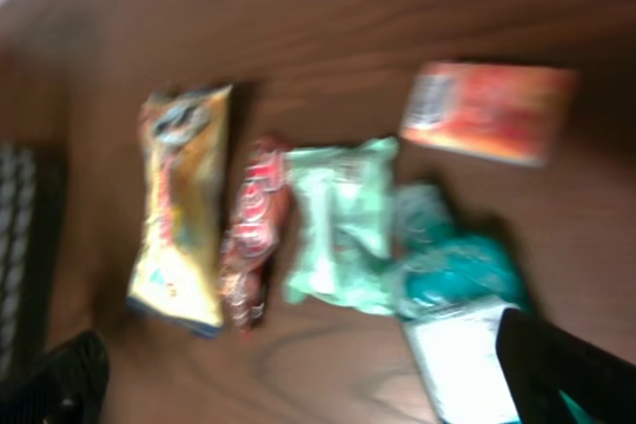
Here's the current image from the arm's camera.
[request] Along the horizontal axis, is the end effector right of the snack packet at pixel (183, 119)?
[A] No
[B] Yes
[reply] [B]
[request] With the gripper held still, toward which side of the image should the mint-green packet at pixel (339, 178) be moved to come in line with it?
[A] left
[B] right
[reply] [A]
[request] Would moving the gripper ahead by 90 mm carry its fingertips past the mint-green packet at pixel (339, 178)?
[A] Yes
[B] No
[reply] [B]
